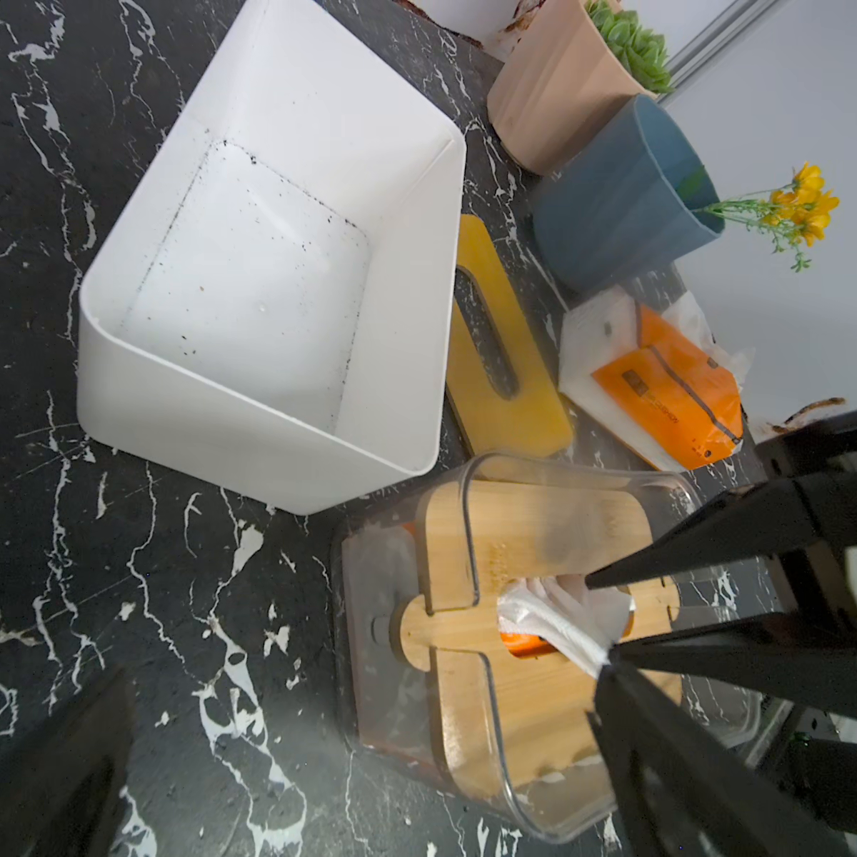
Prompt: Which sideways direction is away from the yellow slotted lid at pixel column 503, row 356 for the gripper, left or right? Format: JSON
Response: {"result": "left"}

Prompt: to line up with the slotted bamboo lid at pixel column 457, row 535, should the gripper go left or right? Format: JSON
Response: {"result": "right"}

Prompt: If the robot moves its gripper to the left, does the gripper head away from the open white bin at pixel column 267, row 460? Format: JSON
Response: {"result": false}

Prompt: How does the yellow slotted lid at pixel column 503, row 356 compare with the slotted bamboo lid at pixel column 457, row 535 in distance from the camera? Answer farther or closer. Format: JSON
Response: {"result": "farther"}

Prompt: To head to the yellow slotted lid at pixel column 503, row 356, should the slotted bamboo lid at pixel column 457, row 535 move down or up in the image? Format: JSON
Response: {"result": "up"}

